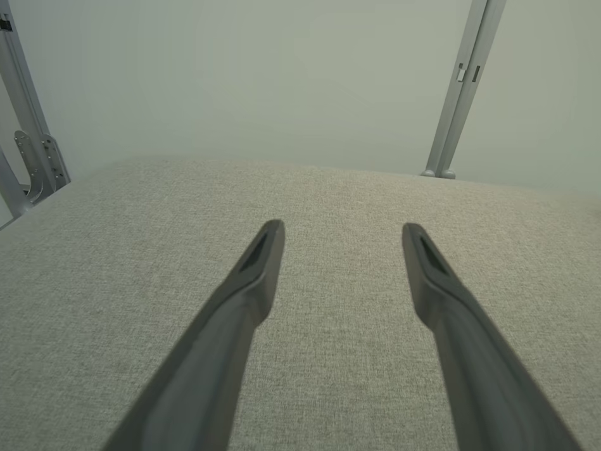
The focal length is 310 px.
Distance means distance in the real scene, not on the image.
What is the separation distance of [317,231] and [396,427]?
178 millimetres

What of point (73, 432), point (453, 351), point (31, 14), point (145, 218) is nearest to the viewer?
point (453, 351)

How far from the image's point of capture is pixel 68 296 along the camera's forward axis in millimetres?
239

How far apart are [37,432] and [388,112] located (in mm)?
750

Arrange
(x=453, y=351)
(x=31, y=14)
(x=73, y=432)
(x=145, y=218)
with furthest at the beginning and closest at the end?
(x=31, y=14) → (x=145, y=218) → (x=73, y=432) → (x=453, y=351)

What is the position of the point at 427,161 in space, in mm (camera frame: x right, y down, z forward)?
(333, -167, 781)

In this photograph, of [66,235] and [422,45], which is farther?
[422,45]

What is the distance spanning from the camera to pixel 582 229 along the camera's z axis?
13.34 inches

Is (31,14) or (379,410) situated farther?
(31,14)

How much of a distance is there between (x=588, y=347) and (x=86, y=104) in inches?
37.22

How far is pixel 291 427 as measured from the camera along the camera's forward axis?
0.174 m

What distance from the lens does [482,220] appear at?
13.44 inches

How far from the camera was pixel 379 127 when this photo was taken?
29.10 inches

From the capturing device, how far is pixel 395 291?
0.248 meters

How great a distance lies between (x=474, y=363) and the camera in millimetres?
64

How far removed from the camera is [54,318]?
224 mm

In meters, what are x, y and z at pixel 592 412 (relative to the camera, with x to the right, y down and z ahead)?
(0.185, 0.120, 0.174)

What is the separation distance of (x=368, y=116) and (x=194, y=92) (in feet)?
1.305

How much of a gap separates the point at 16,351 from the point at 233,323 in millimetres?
212

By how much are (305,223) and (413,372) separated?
172 millimetres

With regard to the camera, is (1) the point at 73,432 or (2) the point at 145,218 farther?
(2) the point at 145,218

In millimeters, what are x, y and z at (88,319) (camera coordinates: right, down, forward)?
(-142, 63, 223)

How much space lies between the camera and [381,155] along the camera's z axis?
781mm
